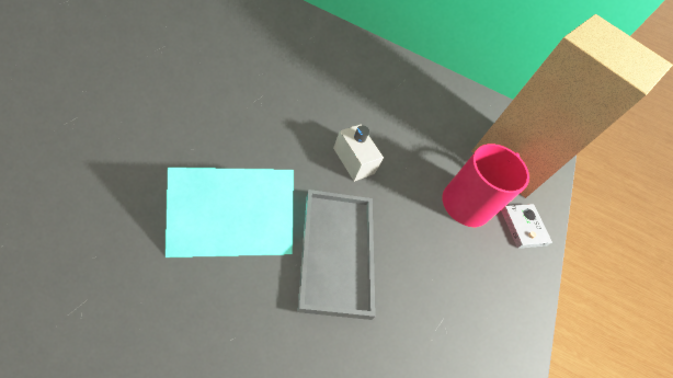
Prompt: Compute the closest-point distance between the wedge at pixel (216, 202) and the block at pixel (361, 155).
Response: 4 inches

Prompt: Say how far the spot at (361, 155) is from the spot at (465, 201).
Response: 6 inches

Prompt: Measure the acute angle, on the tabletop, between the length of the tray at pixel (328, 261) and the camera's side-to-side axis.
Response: 88°

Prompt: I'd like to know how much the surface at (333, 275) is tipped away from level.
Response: 0°

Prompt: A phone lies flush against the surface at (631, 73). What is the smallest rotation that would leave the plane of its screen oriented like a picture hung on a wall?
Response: 90°

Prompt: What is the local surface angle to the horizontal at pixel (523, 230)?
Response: 3°

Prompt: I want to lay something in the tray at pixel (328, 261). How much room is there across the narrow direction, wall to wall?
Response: 3 inches

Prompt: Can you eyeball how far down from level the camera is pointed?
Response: 56°

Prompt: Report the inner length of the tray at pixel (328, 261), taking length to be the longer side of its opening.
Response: 6 inches

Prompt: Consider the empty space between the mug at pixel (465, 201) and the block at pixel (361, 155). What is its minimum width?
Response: 4 inches

